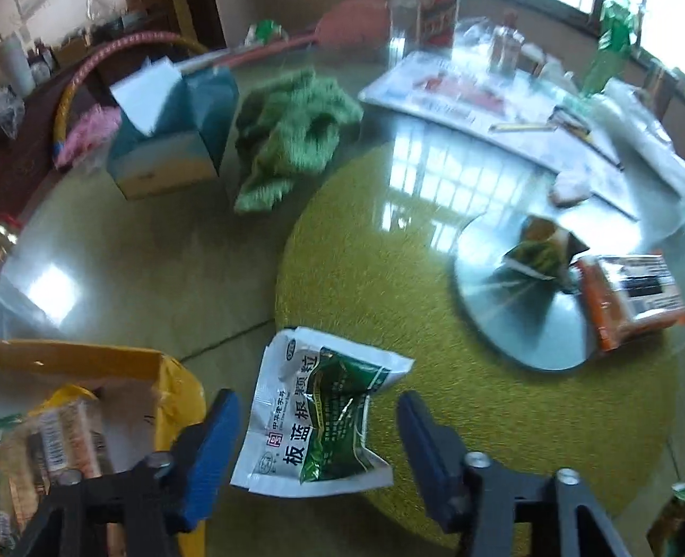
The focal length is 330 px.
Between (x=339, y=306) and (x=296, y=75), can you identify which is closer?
(x=339, y=306)

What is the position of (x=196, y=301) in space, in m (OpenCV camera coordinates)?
(-0.087, 0.013, 0.182)

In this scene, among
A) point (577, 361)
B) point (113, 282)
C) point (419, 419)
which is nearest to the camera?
point (419, 419)

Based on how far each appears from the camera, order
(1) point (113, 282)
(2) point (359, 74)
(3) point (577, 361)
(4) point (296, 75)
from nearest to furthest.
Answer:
(3) point (577, 361) → (1) point (113, 282) → (4) point (296, 75) → (2) point (359, 74)

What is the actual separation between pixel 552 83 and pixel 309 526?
0.692m

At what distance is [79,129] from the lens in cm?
33.0

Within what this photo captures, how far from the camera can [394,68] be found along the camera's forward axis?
0.355 meters

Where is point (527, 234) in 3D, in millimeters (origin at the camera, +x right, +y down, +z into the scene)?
(118, -30, 184)

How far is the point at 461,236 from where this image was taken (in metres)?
0.202

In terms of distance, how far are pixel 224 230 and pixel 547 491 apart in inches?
8.48

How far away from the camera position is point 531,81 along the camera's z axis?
40.1 cm

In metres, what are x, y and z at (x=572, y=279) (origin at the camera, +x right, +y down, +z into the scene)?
(0.156, -0.004, 0.181)

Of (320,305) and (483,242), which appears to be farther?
(483,242)

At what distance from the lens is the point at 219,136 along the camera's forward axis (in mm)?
220

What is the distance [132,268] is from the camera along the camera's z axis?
0.636 feet

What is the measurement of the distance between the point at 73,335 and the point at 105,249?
72 millimetres

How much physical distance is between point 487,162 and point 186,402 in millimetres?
273

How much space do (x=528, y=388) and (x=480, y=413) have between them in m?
0.034

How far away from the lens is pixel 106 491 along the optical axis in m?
0.053

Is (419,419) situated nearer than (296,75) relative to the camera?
Yes

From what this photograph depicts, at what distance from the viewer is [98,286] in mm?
189

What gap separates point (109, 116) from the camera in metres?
0.331

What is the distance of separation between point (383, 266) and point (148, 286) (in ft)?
0.494
